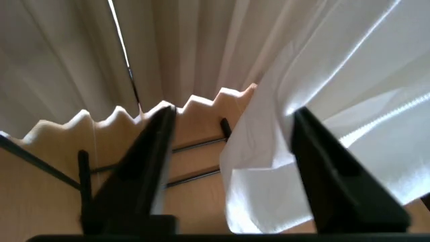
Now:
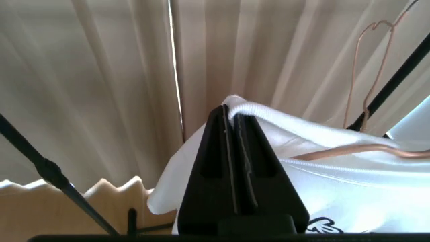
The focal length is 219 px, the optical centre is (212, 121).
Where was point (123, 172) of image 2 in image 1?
[68, 109]
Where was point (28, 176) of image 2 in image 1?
out of view
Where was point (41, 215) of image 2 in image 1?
out of view
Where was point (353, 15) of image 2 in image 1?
out of view
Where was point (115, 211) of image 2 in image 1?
[63, 152]
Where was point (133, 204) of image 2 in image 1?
[84, 143]
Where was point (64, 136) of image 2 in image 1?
out of view
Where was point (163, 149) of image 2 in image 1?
[109, 78]
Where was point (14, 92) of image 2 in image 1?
out of view
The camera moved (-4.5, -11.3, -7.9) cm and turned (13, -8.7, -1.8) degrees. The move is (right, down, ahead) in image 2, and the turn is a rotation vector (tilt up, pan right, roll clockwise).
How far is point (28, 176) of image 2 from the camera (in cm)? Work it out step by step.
Match in image 1: out of view, so can't triangulate
Depth by eye ≈ 100.3 cm
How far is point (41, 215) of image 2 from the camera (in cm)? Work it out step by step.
Match in image 1: out of view, so can't triangulate
Depth by eye ≈ 107.6 cm
